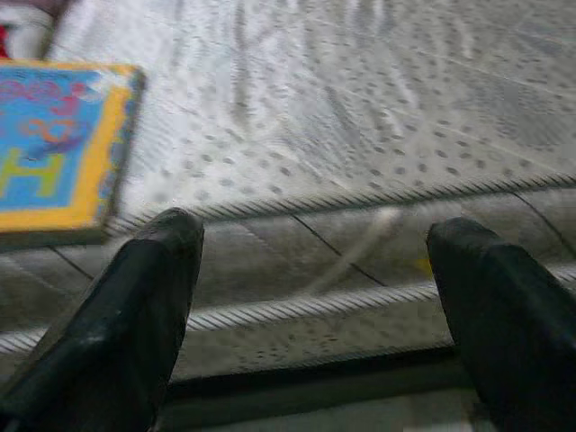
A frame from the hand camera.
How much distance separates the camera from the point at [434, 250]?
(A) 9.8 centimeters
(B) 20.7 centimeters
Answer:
A
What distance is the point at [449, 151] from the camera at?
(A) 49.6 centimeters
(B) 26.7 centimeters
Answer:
B
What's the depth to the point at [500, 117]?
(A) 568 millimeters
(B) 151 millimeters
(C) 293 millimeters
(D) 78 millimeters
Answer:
C
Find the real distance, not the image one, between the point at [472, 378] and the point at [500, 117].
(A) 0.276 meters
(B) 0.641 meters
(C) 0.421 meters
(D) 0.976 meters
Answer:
A
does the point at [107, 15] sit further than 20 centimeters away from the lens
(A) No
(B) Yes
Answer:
B
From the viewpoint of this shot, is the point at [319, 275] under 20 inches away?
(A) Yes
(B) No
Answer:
A
